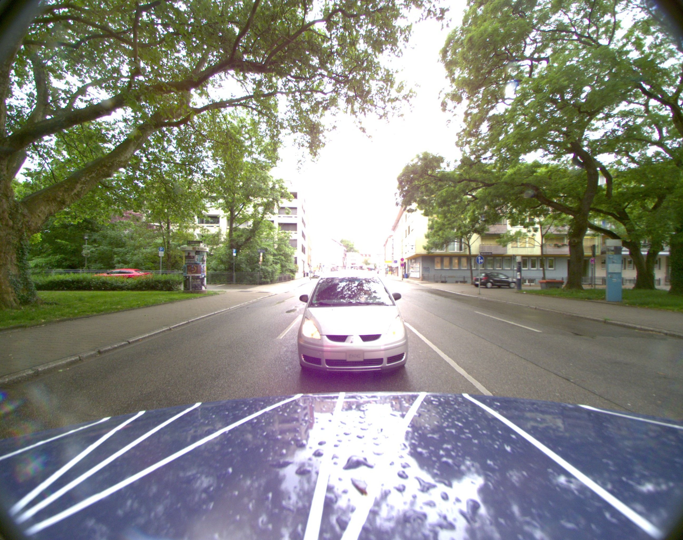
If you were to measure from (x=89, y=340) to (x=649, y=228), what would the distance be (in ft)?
65.1

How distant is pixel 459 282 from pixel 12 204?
31.6m

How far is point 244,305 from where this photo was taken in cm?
1169

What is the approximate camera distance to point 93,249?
74.6 feet

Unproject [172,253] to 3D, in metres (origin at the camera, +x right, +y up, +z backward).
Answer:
(-19.06, 2.14, -26.85)

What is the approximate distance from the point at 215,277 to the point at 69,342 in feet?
67.3

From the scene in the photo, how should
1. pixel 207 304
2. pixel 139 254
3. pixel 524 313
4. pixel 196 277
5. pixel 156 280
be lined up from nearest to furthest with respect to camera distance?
pixel 524 313 → pixel 207 304 → pixel 196 277 → pixel 156 280 → pixel 139 254

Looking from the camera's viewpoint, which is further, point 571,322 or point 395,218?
point 395,218

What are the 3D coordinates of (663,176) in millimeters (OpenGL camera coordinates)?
(15904, 4758, -11888)

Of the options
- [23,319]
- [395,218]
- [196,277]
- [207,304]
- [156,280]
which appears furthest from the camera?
[395,218]

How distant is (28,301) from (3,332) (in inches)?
97.6

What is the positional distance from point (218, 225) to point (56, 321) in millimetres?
35921

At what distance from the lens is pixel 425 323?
24.2ft

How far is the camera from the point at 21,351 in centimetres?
484

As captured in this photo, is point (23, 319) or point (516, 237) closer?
point (23, 319)

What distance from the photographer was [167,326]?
726 centimetres

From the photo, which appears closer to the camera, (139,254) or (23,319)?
(23,319)

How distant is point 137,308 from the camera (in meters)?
9.26

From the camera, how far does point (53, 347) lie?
16.9ft

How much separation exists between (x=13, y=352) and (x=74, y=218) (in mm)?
16389

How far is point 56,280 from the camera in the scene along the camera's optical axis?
623 inches

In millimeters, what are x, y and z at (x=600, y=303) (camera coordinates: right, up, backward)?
(11866, -1402, -11053)

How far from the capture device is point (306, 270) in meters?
62.8
